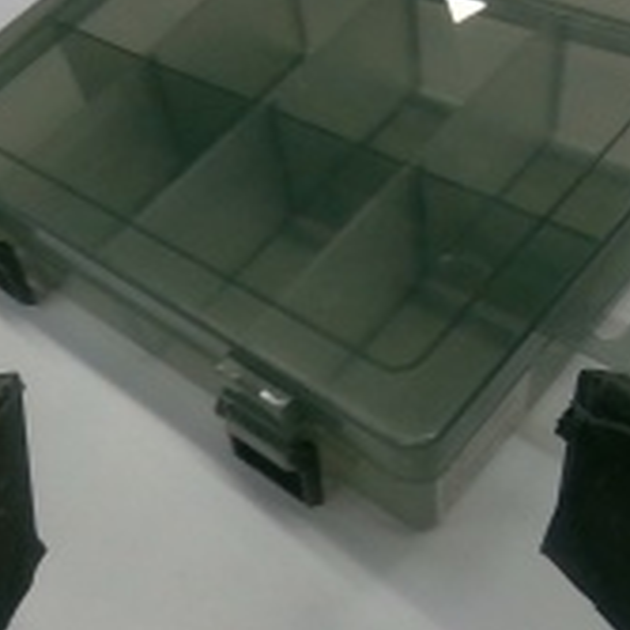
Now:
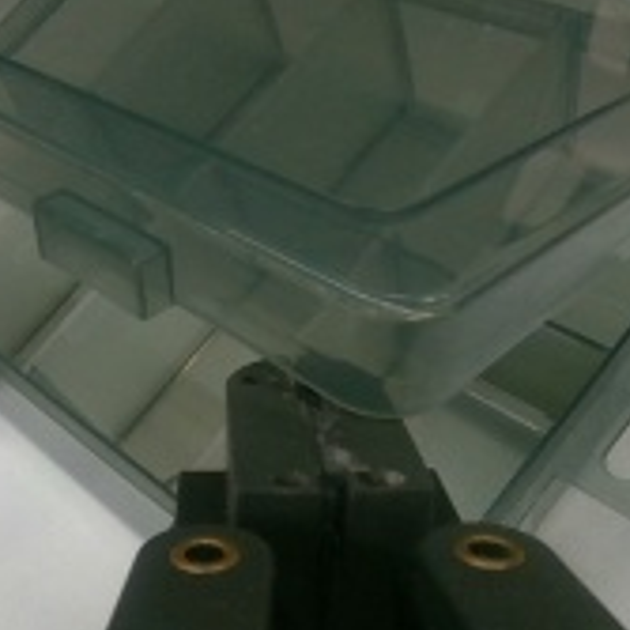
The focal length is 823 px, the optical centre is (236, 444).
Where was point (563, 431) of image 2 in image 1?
[562, 299]
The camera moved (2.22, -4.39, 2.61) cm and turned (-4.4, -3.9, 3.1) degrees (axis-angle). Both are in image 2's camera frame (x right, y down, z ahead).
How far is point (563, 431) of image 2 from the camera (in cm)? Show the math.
In image 1: (562, 299)
Lens distortion: small
Corrected for the turn = (562, 299) rotated by (4.4, 3.9, -3.1) degrees = (625, 207)
Disparity in y = 207 − 431 = -224 px
Pixels from centre = 207 − 444 = -237 px
Depth = (focal length × move down − pixels from centre × move ahead) / disparity = (823 × (-4.39) − (-237) × 2.61) / (-224) = (-3612.97 − (-618.57)) / (-224) = -2994.4 / (-224) = 13.4 cm
